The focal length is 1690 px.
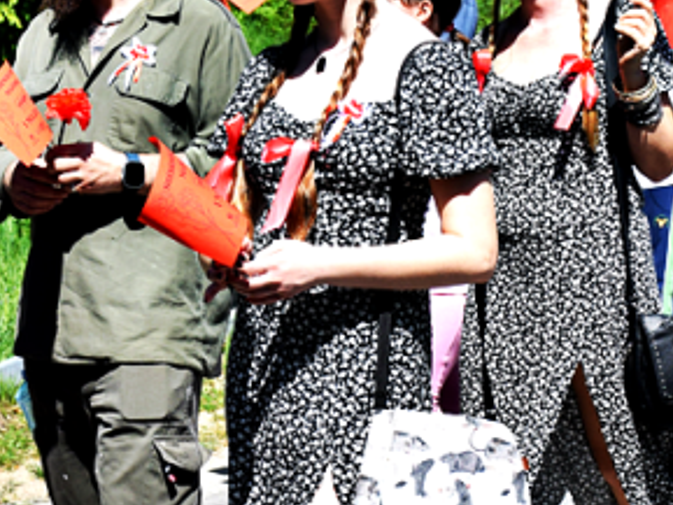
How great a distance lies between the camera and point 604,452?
4.39m

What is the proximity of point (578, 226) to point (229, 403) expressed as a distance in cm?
126

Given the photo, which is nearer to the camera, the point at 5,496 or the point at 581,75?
the point at 581,75

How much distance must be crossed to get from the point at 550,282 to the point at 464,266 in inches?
47.0

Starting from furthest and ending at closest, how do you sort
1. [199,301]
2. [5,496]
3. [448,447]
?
[5,496]
[199,301]
[448,447]

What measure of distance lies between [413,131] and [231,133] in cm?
42

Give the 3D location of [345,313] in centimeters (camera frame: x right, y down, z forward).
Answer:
(2, 12, 324)

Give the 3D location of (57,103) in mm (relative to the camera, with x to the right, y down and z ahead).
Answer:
(-603, -323, 3625)

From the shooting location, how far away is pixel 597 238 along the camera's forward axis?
4.34 meters

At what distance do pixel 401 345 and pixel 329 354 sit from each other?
0.45ft

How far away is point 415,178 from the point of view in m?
3.17

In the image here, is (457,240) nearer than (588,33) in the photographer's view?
Yes

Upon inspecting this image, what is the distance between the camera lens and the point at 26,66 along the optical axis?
4221 millimetres

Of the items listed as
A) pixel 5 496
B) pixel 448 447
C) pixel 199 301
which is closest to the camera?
pixel 448 447

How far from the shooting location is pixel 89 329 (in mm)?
3954

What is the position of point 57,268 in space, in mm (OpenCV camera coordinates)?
(-679, 38, 4066)

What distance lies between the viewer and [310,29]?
3.46m

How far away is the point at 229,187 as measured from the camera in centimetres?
335

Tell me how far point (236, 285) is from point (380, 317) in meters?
0.33

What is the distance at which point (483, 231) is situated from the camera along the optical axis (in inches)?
124

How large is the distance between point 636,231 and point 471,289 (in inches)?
20.0

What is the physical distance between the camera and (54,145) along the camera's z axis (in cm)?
363
